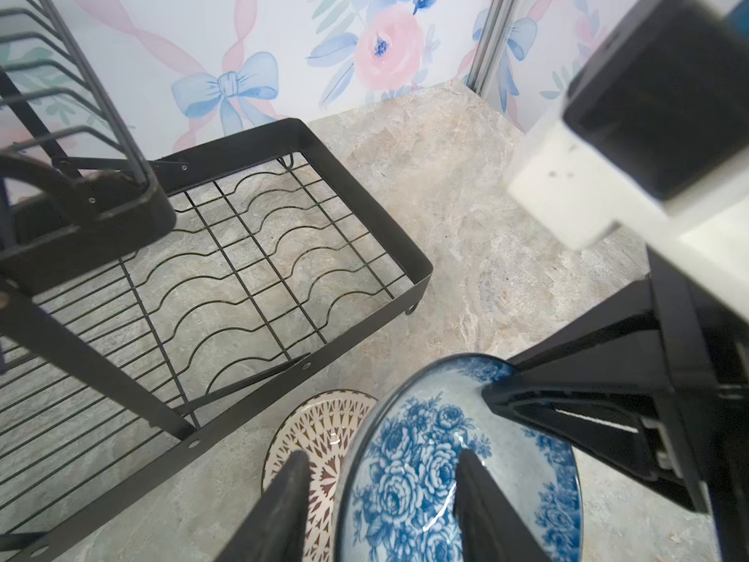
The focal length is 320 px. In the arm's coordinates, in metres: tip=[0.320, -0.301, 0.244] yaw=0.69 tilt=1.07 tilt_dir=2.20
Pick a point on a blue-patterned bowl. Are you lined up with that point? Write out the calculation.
Blue-patterned bowl: pixel (395, 518)
Spot straight below the gripper: (363, 486)
Error right in the picture ≈ 0.017 m
Error up in the picture ≈ -0.011 m
Picture right, in the arm's axes = (cos(yaw), sin(yaw)) = (cos(0.69), sin(0.69)) = (0.771, 0.637)
Picture up, in the arm's axes = (-sin(yaw), cos(yaw)) = (-0.637, 0.771)
Move = error right × picture right + error up × picture up = 0.017 × (0.771, 0.637) + (-0.011) × (-0.637, 0.771) = (0.020, 0.002) m
New position = tip + move = (0.320, -0.301) + (0.020, 0.002) = (0.340, -0.299) m
Distance to move = √(0.020² + 0.002²) = 0.02010 m
Lined up (within 0.02 m)? 0.02010 ≥ 0.02, so no
